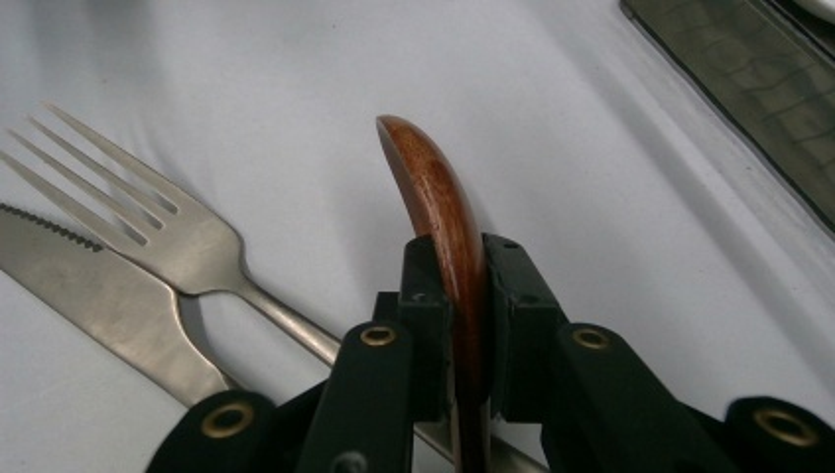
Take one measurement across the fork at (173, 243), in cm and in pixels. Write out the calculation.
True size ≈ 2.3 cm
Endpoints: (154, 273), (202, 203)
Size in pixels = √((202 - 154)² + (273 - 203)²) = 85 px
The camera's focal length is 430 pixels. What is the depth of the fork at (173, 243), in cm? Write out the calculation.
Distance = focal length × true size / size in pixels = 430 × 2.3 / 85 = 11.6 cm
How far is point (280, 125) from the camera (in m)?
0.138
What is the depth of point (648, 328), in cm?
10.8
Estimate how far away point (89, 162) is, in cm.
13.1
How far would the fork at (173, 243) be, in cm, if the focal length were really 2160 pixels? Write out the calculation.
Distance = focal length × true size / size in pixels = 2160 × 2.3 / 85 = 58.4 cm
